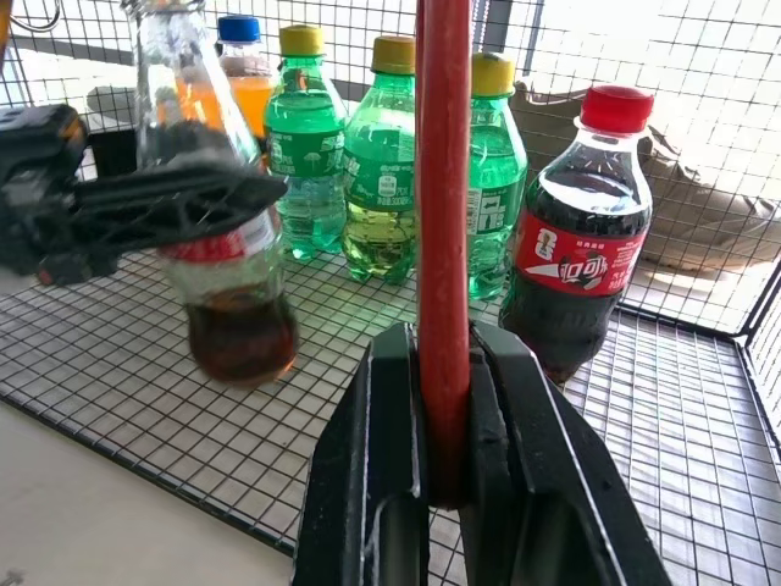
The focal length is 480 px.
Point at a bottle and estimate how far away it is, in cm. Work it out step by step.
Location: (583, 219)
Endpoints: (521, 208), (640, 251)
Apparent span = √((640 - 521)² + (251 - 208)²) = 127 px
Real span ≈ 5.9 cm
Distance = focal length × real span / apparent span = 480 × 5.9 / 127 = 22.3 cm
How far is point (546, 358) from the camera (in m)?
0.263
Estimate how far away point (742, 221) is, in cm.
37.6
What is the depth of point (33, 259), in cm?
16.5
